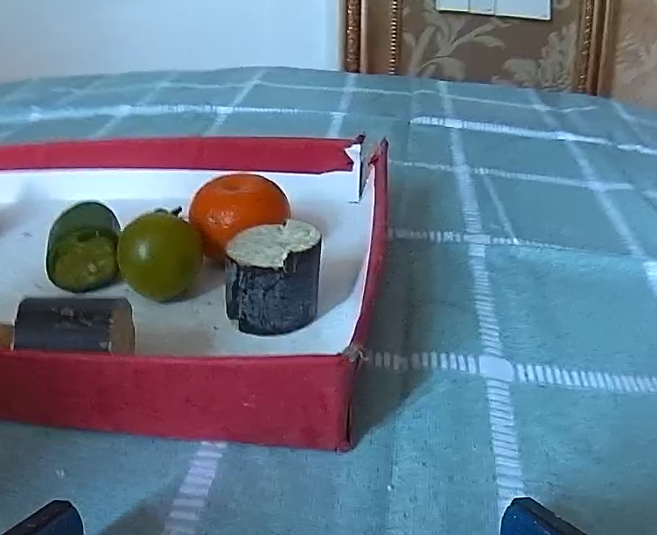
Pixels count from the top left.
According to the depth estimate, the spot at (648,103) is 101.0cm from the camera.
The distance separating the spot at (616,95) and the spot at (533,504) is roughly 103.7cm.
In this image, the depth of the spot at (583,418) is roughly 20.3cm.
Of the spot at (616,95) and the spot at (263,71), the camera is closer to the spot at (263,71).
